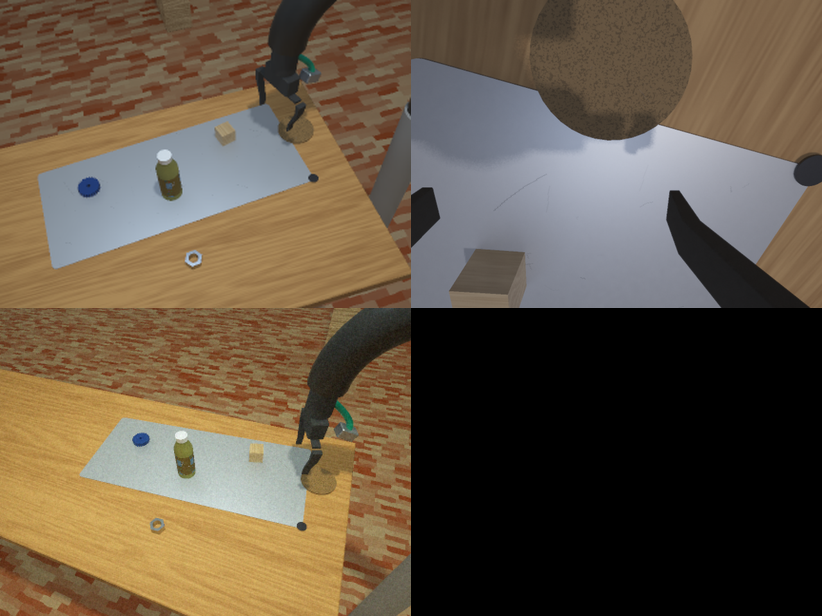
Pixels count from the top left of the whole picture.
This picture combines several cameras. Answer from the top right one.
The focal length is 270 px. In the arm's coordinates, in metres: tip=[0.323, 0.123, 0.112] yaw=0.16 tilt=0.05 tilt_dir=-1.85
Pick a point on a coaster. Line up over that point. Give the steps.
Coaster: at (611, 63)
Spot straight below the gripper: (574, 146)
Gap right in the picture ≈ 0.022 m
Gap up in the picture ≈ 0.051 m
Picture right, in the arm's axes = (cos(yaw), sin(yaw)) = (cos(0.16), sin(0.16)) = (0.987, 0.159)
Picture up, in the arm's axes = (-sin(yaw), cos(yaw)) = (-0.159, 0.987)
Move = gap right · picture right + gap up · picture up = 0.022 · (0.987, 0.159) + 0.051 · (-0.159, 0.987) = (0.014, 0.054) m
Goal = tip + move = (0.323, 0.123) + (0.014, 0.054) = (0.337, 0.177) m
Length of the move = √(0.014² + 0.054²) = 0.056 m
Already lined up (within 0.02 m)? 0.056 ≥ 0.02, so no
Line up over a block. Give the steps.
Block: at (490, 280)
Spot straight below the gripper: (574, 146)
Gap right in the picture ≈ -0.056 m
Gap up in the picture ≈ -0.087 m
Picture right, in the arm's axes = (cos(yaw), sin(yaw)) = (cos(0.16), sin(0.16)) = (0.987, 0.159)
Picture up, in the arm's axes = (-sin(yaw), cos(yaw)) = (-0.159, 0.987)
Move = gap right · picture right + gap up · picture up = -0.056 · (0.987, 0.159) + (-0.087) · (-0.159, 0.987) = (-0.041, -0.095) m
Goal = tip + move = (0.323, 0.123) + (-0.041, -0.095) = (0.282, 0.028) m
Length of the move = √((-0.041)² + (-0.095)²) = 0.103 m
Already lined up (within 0.02 m)? 0.103 ≥ 0.02, so no
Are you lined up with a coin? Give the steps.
Coin: at (809, 170)
Spot straight below the gripper: (574, 146)
Gap right in the picture ≈ 0.154 m
Gap up in the picture ≈ -0.013 m
Picture right, in the arm's axes = (cos(yaw), sin(yaw)) = (cos(0.16), sin(0.16)) = (0.987, 0.159)
Picture up, in the arm's axes = (-sin(yaw), cos(yaw)) = (-0.159, 0.987)
Move = gap right · picture right + gap up · picture up = 0.154 · (0.987, 0.159) + (-0.013) · (-0.159, 0.987) = (0.154, 0.012) m
Goal = tip + move = (0.323, 0.123) + (0.154, 0.012) = (0.477, 0.135) m
Length of the move = √(0.154² + 0.012²) = 0.154 m
Lined up (within 0.02 m)? 0.154 ≥ 0.02, so no
